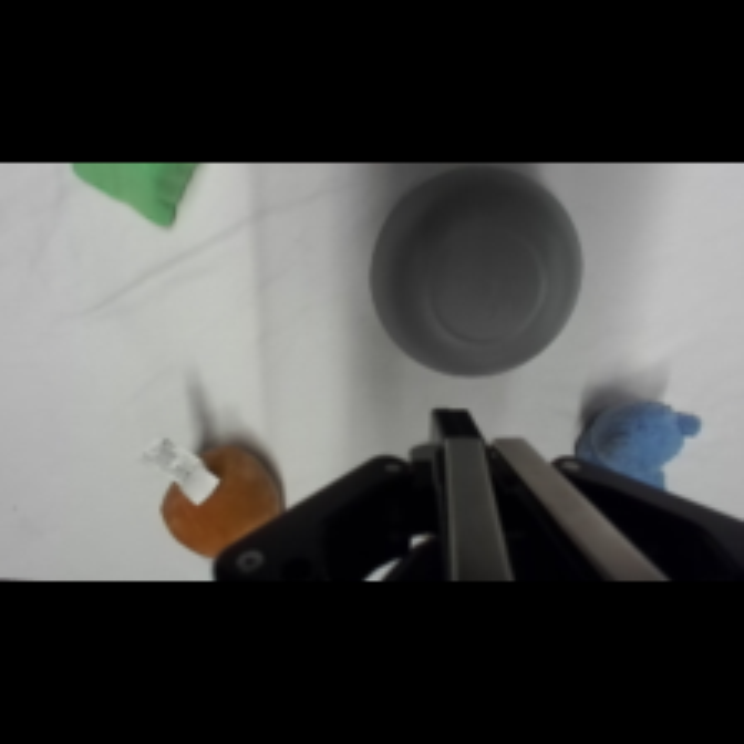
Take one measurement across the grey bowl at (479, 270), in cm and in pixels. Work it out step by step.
Actual span ≈ 16.0 cm
Edge pixels: (370, 274), (579, 274)
Apparent span = 579 - 370 = 209 px
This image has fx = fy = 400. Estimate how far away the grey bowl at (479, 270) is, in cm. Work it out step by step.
Distance = focal length * actual span / apparent span = 400 * 16.0 / 209 = 30.6 cm
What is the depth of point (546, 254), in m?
0.285
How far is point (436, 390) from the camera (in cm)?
38.2
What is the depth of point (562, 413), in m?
0.385
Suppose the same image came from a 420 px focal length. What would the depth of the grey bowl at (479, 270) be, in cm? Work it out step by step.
Distance = focal length * actual span / apparent span = 420 * 16.0 / 209 = 32.2 cm
